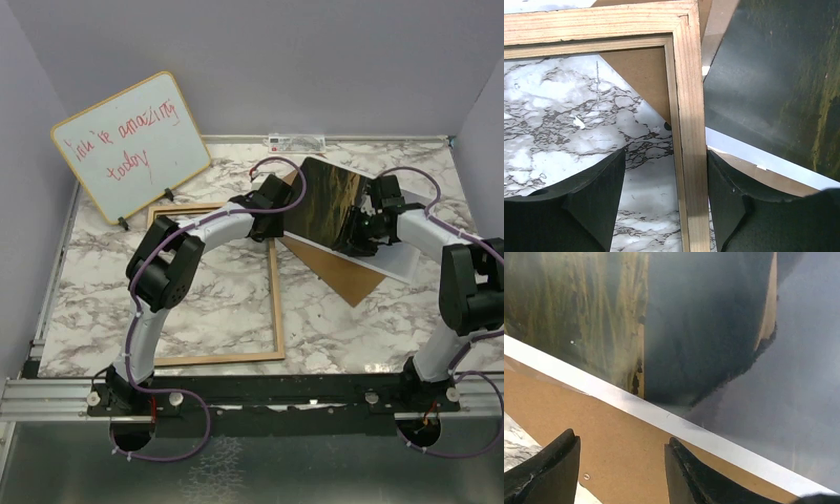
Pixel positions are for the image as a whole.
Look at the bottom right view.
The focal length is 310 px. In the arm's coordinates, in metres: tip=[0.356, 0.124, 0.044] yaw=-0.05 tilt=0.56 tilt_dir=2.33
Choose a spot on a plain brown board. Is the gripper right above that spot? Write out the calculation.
Plain brown board: pixel (639, 449)
Spot straight below the gripper: (642, 418)
Gap right in the image: about -0.003 m
Gap up in the image: about -0.022 m
Image right, in the arm's axes = (cos(yaw), sin(yaw)) = (cos(-0.05), sin(-0.05)) = (0.999, -0.050)
Image up, in the arm's axes = (-sin(yaw), cos(yaw)) = (0.050, 0.999)
Move = gap right * image right + gap up * image up = -0.003 * (0.999, -0.050) + (-0.022) * (0.050, 0.999) = (-0.004, -0.022) m
Goal = tip + move = (0.356, 0.124) + (-0.004, -0.022) = (0.352, 0.102) m
Distance to move = sqrt((-0.004)^2 + (-0.022)^2) = 0.022 m
Lined up (within 0.02 m)? 0.022 >= 0.02, so no
